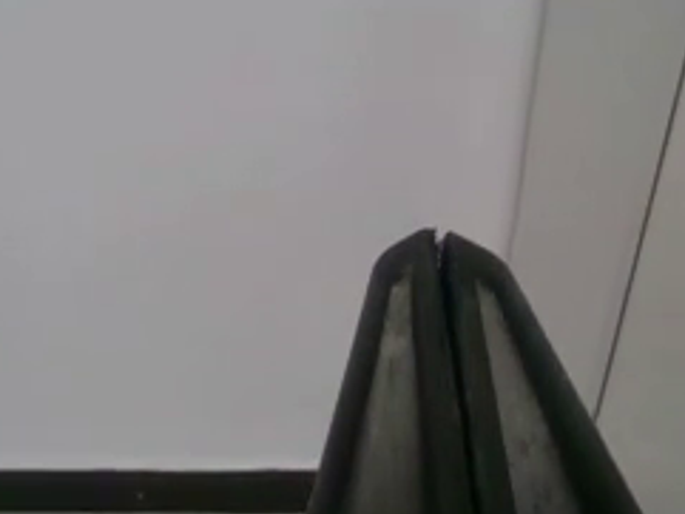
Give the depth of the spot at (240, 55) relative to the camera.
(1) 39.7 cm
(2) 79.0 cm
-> 2
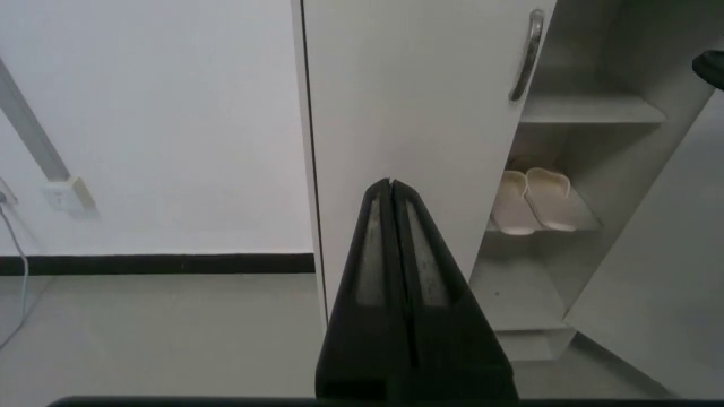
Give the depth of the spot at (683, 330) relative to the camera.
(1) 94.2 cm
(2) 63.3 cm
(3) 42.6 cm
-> 2
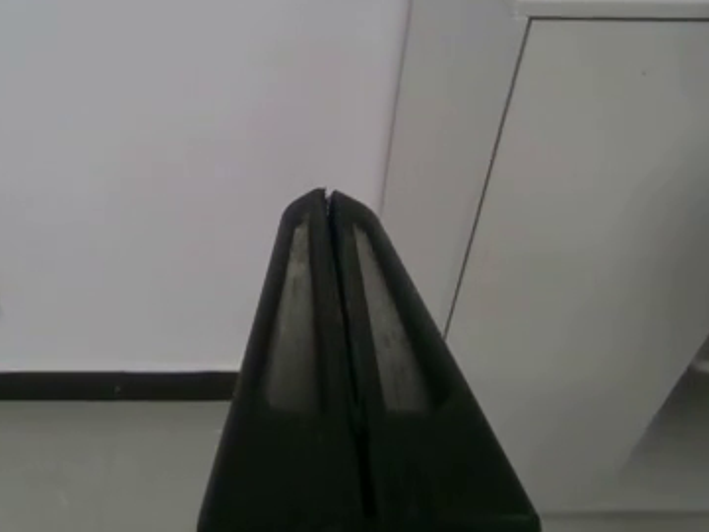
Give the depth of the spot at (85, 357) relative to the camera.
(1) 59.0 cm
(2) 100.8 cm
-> 2
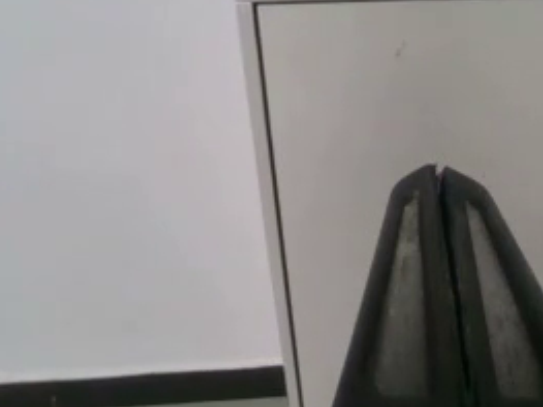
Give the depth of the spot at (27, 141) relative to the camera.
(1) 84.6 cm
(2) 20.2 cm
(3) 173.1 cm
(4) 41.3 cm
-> 1
